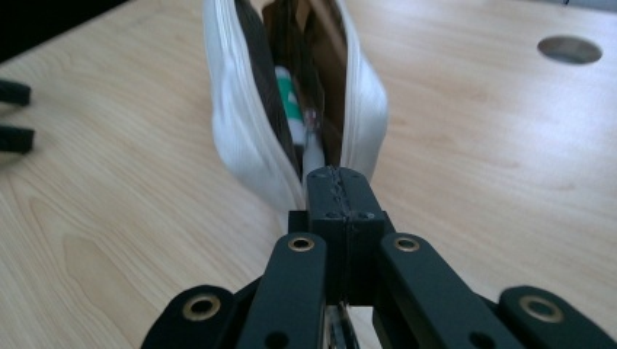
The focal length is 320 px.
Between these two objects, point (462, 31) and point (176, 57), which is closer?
point (462, 31)

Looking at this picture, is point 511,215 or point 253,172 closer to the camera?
point 253,172

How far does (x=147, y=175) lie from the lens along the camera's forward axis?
252 millimetres

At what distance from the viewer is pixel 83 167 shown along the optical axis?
265 millimetres

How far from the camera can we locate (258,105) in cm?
12.6

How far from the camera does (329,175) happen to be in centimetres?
10.7

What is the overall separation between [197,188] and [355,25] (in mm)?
258

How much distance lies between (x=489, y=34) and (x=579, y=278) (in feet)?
0.827

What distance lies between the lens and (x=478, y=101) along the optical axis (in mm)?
261

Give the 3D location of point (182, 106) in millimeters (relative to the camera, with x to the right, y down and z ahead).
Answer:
(-119, -64, 301)

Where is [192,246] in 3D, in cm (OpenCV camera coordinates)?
(-7.5, 4.7, 20.7)

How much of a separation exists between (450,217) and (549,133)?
0.363ft

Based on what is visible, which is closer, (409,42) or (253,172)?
(253,172)

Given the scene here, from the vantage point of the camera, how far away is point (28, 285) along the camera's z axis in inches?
7.99

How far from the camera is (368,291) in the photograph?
8.1cm

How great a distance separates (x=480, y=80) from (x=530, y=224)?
14.3 cm

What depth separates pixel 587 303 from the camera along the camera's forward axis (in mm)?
161
